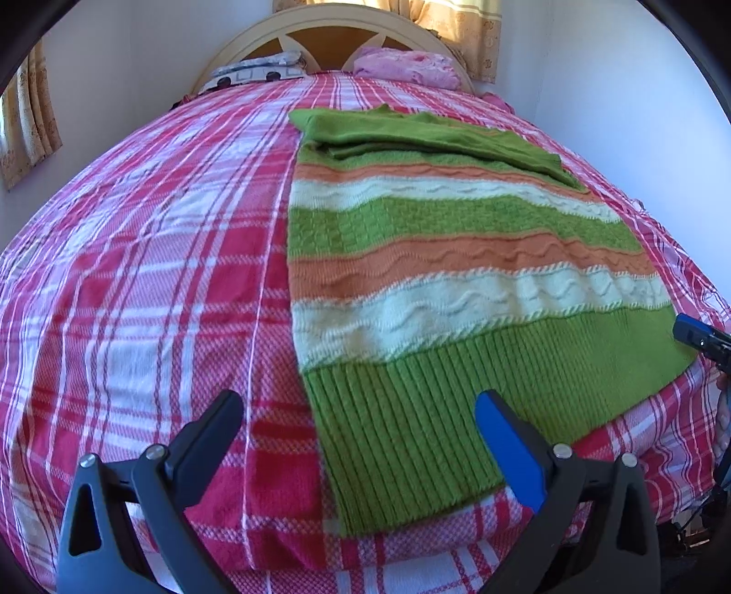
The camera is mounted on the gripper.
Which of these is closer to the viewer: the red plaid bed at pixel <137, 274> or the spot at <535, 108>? The red plaid bed at pixel <137, 274>
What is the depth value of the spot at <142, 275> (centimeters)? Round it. About 16 cm
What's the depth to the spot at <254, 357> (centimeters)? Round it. About 13 cm
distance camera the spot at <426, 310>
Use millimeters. About 142 mm
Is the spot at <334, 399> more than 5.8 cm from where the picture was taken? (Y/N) Y
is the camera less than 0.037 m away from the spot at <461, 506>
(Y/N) N
